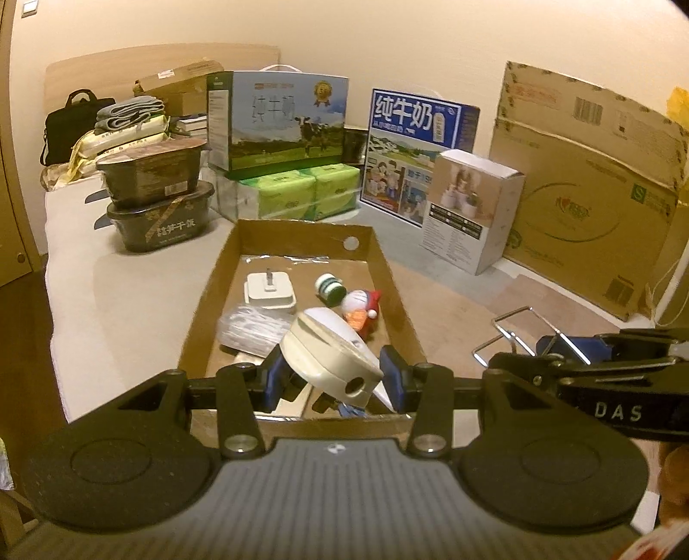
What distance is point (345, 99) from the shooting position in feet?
2.027

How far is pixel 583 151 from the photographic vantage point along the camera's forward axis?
1.348 feet

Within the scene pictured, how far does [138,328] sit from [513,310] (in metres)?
0.540

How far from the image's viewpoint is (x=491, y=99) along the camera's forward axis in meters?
0.977

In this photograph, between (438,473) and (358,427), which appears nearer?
(438,473)

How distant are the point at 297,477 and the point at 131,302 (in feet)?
1.424

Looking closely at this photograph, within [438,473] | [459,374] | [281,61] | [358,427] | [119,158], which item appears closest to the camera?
[438,473]

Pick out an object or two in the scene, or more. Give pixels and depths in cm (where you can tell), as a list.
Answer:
- clear plastic bag (250, 330)
- large cardboard box (590, 194): 42.7 cm
- cream round plug adapter (330, 356): 12.6 cm
- white box (470, 211): 49.6 cm
- shallow cardboard tray (215, 284): 35.9 cm
- green-capped bottle (330, 291): 40.9 cm

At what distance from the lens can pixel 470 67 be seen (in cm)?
97.8

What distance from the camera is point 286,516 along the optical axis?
41 millimetres

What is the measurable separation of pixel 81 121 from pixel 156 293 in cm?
113.8

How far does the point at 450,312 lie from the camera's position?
43.5cm

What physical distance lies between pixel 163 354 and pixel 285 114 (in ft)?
1.507

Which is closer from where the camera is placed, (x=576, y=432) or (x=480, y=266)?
(x=576, y=432)

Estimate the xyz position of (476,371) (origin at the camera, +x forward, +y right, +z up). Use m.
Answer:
(0.343, 0.166, -0.117)

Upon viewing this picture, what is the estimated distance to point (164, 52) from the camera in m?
1.096

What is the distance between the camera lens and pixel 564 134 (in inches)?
16.81

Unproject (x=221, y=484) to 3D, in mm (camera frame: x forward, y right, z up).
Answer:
(47, -21, -39)
